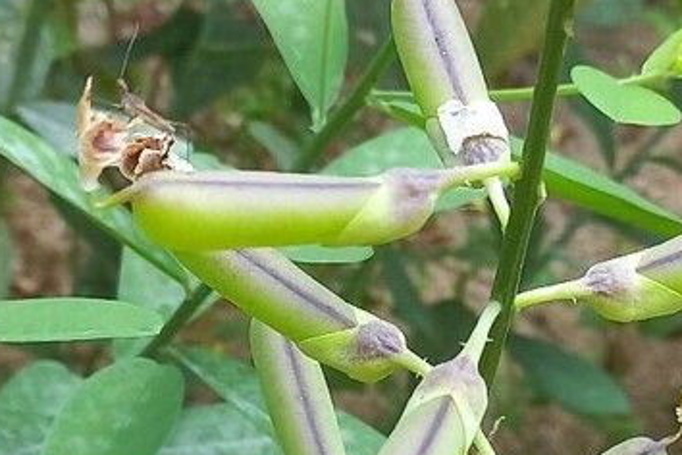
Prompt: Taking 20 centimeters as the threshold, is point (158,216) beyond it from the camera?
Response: Yes.

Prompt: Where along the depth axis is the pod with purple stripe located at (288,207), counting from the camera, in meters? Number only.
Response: 0.279

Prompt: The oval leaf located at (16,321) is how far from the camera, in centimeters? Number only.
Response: 31.9

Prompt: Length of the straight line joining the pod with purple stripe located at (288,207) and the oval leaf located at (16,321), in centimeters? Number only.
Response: 5.8

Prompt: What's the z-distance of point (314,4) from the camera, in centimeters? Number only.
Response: 40.0

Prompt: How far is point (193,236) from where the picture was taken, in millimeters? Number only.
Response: 278

